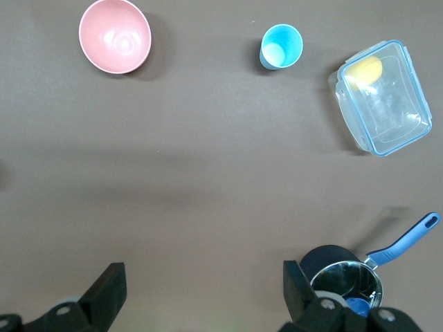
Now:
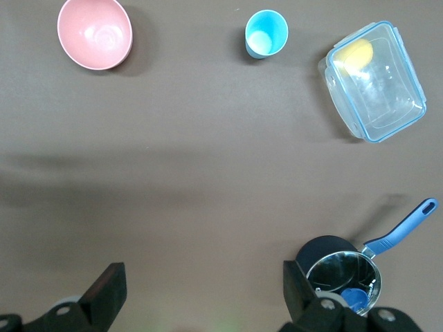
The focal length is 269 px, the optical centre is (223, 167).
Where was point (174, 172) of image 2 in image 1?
[184, 176]
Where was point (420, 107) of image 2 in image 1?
[426, 124]
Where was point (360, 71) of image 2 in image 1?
[369, 86]
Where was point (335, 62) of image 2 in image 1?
[346, 77]
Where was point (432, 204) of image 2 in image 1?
[434, 218]
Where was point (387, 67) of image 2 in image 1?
[395, 84]
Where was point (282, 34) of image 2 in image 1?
[297, 48]
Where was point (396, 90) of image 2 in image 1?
[403, 106]
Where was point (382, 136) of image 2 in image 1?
[388, 150]
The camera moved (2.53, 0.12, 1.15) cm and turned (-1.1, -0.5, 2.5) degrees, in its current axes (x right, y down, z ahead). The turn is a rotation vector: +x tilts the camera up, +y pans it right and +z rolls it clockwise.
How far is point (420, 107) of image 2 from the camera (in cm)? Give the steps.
Match in image 1: (426, 124)
Lens distortion: small
With the camera's turn undone = (426, 124) rotated by (1.1, 0.5, -2.5) degrees = (428, 109)
Shift in x = 428 - 420 = 8 px, too small to triangulate
Estimated depth ~ 50.8 cm
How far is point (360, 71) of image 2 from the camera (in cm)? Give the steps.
Match in image 1: (369, 86)
Lens distortion: small
With the camera's turn undone = (369, 86) rotated by (1.1, 0.5, -2.5) degrees = (369, 74)
Shift in x = 369 - 360 = 9 px, too small to triangulate
Estimated depth ~ 50.9 cm
